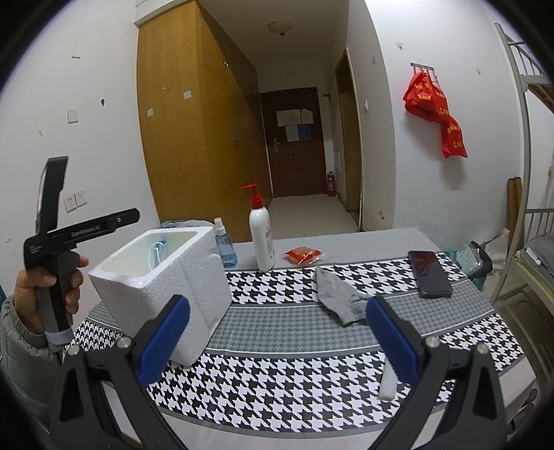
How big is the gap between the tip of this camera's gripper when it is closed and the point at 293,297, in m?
0.287

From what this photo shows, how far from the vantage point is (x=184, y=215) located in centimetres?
162.0

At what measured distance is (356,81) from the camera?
1515 millimetres

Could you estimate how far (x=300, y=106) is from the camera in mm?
3312

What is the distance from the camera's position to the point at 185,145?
1.366 m

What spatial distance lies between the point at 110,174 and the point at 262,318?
1.436m

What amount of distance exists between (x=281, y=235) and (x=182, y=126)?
1.635 m

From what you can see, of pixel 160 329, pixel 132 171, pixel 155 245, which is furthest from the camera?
pixel 132 171

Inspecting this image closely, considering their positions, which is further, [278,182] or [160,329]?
[278,182]

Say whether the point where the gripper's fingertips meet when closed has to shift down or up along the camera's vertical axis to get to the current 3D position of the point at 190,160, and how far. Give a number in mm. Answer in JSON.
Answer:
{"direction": "up", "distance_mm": 591}

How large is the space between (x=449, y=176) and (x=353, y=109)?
65.63 inches

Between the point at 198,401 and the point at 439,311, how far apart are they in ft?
1.365

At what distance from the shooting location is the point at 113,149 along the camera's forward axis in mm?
1066

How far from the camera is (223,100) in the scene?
5.364 ft

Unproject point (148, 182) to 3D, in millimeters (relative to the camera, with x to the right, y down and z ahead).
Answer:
(-1075, -441, 1491)

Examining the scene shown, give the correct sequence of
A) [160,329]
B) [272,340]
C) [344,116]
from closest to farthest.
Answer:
[160,329]
[272,340]
[344,116]

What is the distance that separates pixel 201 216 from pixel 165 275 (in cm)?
146.3

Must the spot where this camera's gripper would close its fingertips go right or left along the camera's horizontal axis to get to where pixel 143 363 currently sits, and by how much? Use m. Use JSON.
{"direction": "left", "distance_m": 0.052}

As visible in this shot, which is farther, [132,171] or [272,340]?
[132,171]

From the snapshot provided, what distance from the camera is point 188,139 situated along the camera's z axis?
1.343m

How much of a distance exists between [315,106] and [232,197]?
8.728 feet

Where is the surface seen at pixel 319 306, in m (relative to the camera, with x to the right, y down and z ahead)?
(0.077, 0.129, 0.368)

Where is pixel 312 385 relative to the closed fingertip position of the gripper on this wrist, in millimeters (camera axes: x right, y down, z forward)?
(46, 161, 98)

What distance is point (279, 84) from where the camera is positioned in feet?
10.383

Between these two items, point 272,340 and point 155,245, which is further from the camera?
point 155,245

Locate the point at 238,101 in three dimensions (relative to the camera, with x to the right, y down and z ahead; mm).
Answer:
(-453, -1563, 2083)

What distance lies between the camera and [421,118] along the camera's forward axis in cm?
99.9
